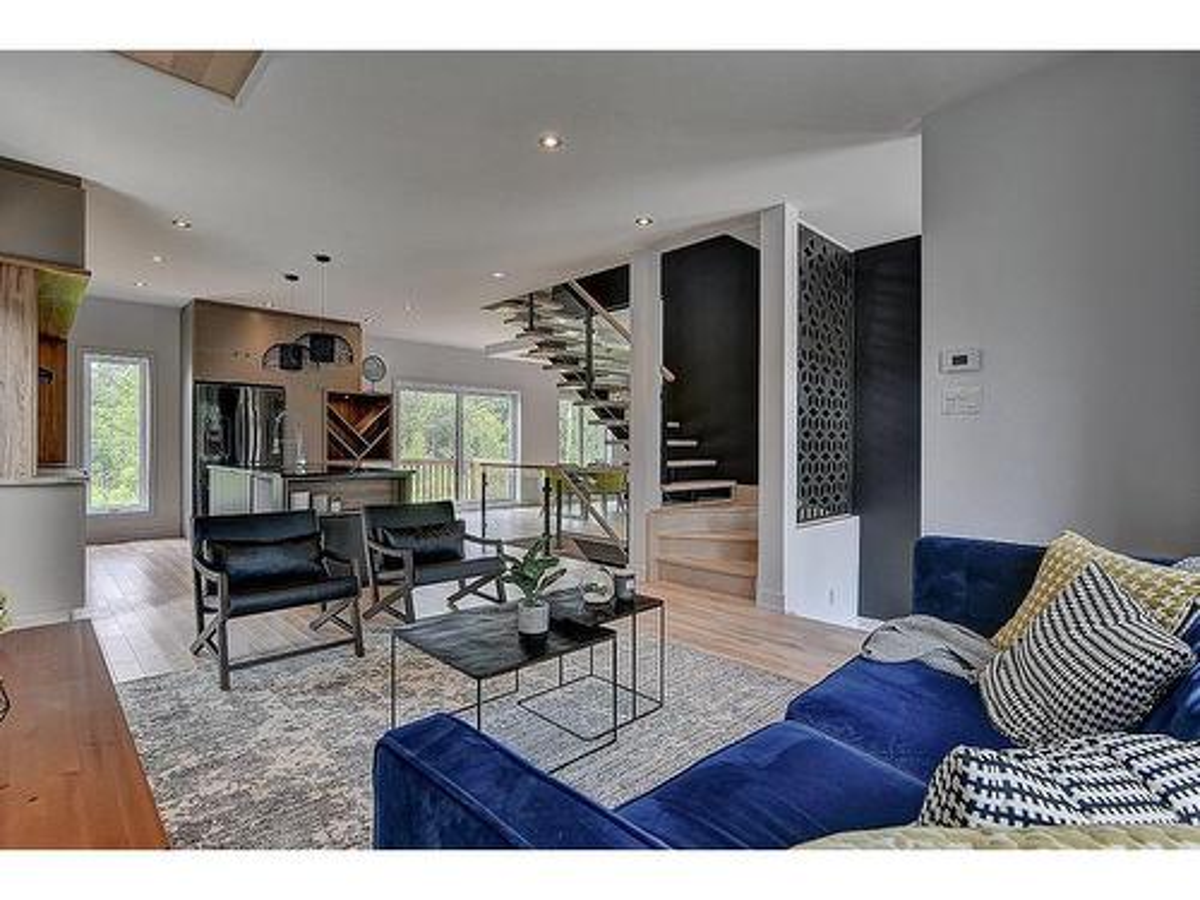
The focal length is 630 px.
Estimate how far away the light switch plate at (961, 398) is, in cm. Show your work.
Opposite edges: (941, 400), (982, 400)
Actual size: about 20.8 cm
Apparent size = 982 - 941 = 41 px
Depth = focal length * actual size / apparent size = 630 * 20.8 / 41 = 319.6 cm
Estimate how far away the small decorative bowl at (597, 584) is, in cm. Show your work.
Opposite edges: (596, 566), (596, 607)
Actual size: about 18.4 cm
Apparent size = 607 - 566 = 41 px
Depth = focal length * actual size / apparent size = 630 * 18.4 / 41 = 282.7 cm
